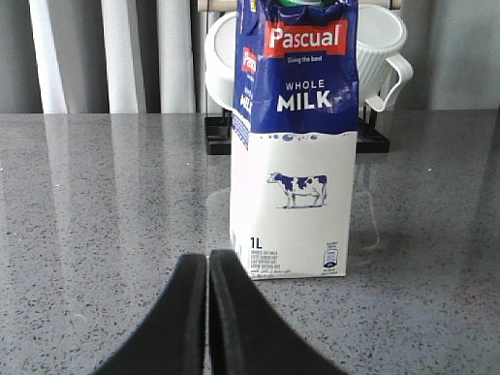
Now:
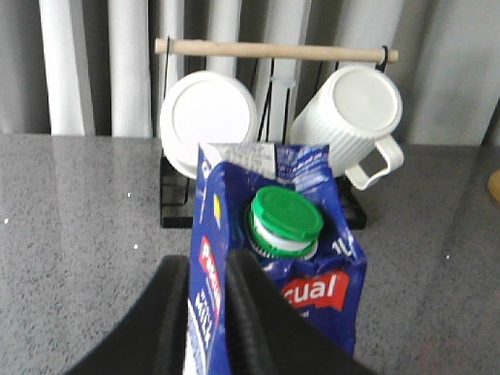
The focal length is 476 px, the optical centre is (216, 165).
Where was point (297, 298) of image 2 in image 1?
[312, 43]
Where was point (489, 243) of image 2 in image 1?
out of view
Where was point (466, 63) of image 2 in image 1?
[473, 30]
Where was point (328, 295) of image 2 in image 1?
[335, 43]
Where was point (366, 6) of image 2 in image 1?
out of view
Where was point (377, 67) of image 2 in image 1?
[384, 7]
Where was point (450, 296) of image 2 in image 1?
[466, 185]
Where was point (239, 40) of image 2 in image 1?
hidden
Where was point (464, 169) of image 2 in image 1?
[482, 122]
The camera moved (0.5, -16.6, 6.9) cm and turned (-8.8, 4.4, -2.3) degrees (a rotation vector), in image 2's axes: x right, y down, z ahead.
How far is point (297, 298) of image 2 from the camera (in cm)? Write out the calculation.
Same point in image 1: (312, 43)
Lens distortion: small
Without the rotation = (312, 43) rotated by (8.8, -4.4, 2.3) degrees = (285, -33)
Disparity in y = -33 - 298 = -331 px
Pixels from centre = -33 - 165 = -198 px
Depth = (focal length * move down - pixels from centre * move ahead) / disparity = (476 * (-16.6) - (-198) * 6.9) / (-331) = (-7901.6 - (-1366.2)) / (-331) = -6535.4 / (-331) = 19.7 cm
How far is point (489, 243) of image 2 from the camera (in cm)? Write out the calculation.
Same point in image 1: out of view, so can't triangulate
Depth by eye ~ 51.3 cm
